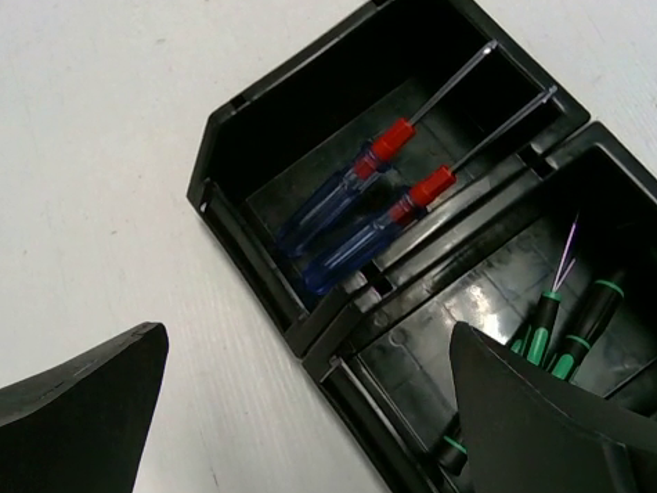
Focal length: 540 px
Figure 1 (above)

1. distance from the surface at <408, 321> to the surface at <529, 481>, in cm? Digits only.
21.8
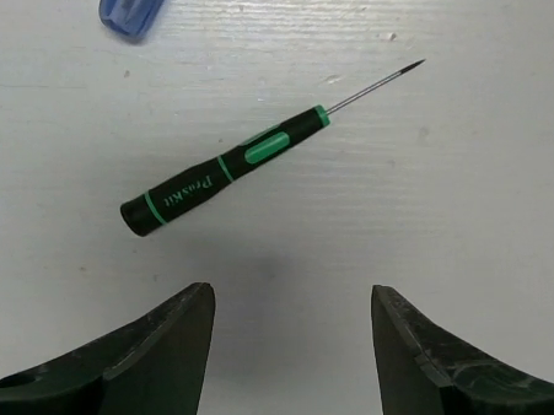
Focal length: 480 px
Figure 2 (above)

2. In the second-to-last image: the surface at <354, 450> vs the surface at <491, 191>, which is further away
surface at <354, 450>
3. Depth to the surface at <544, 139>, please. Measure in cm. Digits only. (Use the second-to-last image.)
24.8
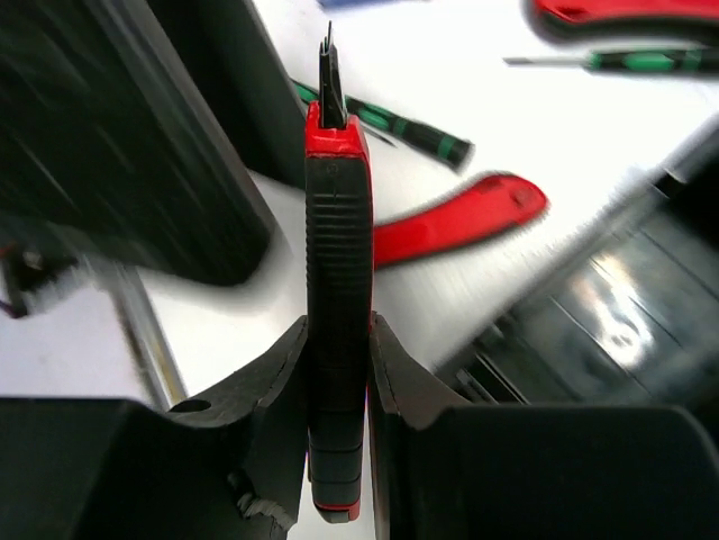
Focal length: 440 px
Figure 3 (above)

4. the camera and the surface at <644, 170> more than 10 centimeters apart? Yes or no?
yes
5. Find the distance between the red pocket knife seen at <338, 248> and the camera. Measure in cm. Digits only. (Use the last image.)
10.7
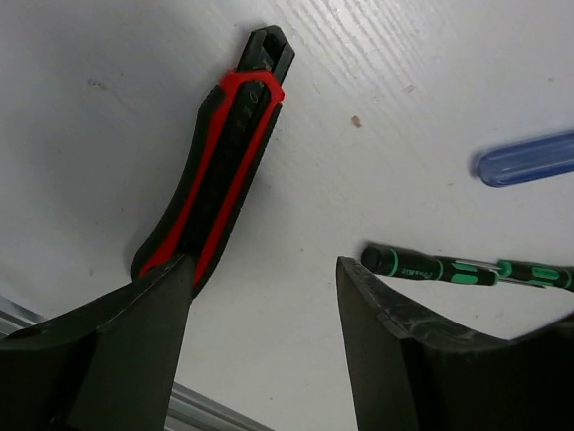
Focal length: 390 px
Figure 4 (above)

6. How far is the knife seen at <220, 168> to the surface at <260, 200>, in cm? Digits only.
3.7
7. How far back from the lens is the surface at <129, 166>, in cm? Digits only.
18.8
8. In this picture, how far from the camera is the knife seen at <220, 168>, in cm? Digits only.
17.9
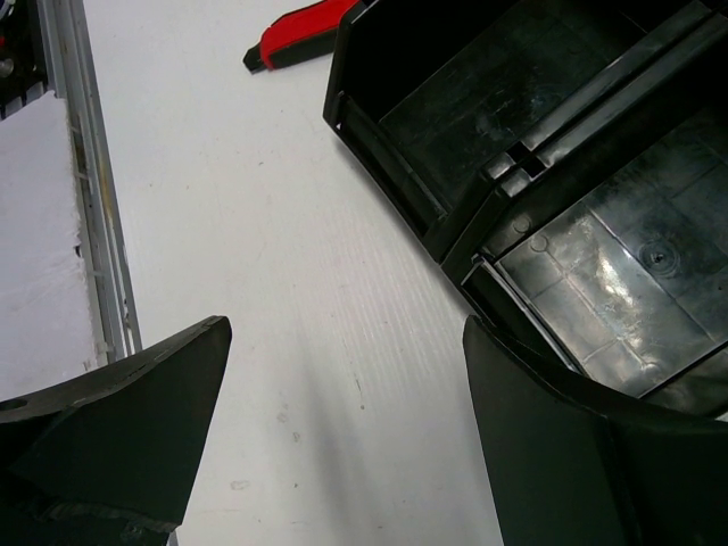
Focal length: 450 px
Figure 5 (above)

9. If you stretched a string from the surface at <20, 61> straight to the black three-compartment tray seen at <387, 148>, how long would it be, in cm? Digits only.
41.9
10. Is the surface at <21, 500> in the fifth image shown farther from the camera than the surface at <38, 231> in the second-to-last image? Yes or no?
no
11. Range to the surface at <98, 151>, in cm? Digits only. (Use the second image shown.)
21.8
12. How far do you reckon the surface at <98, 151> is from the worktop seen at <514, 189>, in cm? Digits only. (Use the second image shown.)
19.8
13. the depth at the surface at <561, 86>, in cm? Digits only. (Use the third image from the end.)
26.9
